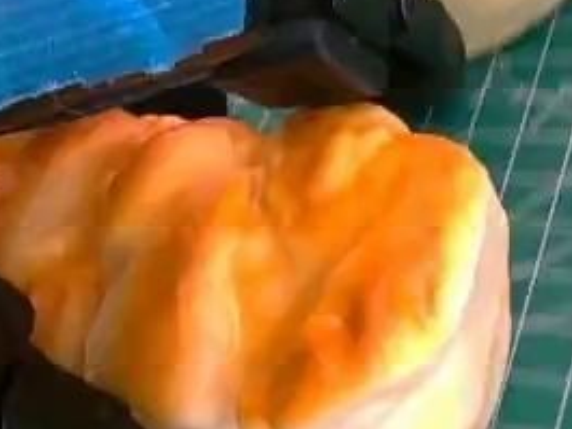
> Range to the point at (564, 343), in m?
0.133m or so.
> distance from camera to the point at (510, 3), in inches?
Close to 6.5in.
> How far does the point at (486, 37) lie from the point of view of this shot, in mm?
The depth is 170mm.
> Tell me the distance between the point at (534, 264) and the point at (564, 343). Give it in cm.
About 1.5cm.
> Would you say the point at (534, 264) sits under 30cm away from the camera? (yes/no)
yes
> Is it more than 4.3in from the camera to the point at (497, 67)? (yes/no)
yes
